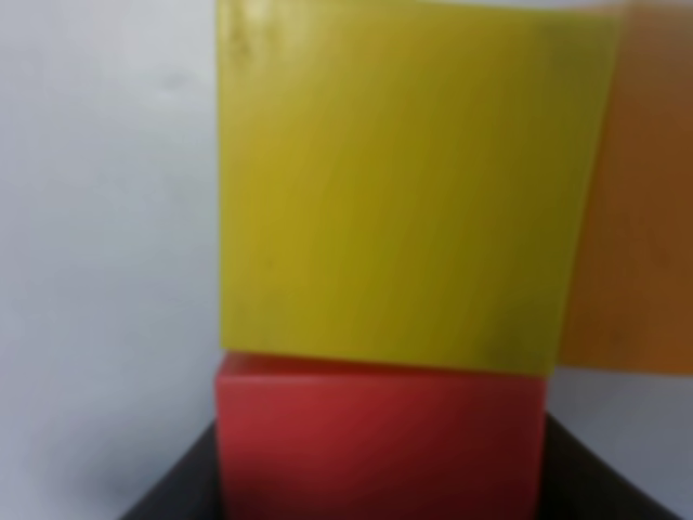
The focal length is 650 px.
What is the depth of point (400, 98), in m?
0.073
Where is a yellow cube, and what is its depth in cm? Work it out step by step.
Location: (406, 184)
Edge pixels: (221, 171), (584, 194)
Span in pixels = √((584 − 221)² + (194 − 171)²) = 364 px
Actual span ≈ 4.3 cm
Depth = focal length × actual span ÷ span in pixels = 650 × 4.3 ÷ 364 = 7.7 cm
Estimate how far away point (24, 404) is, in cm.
12.2
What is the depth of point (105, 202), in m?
0.108
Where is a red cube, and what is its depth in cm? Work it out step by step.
Location: (379, 444)
Edge pixels: (217, 436), (543, 436)
Span in pixels = 543 − 217 = 326 px
Actual span ≈ 4.4 cm
Depth = focal length × actual span ÷ span in pixels = 650 × 4.4 ÷ 326 = 8.8 cm
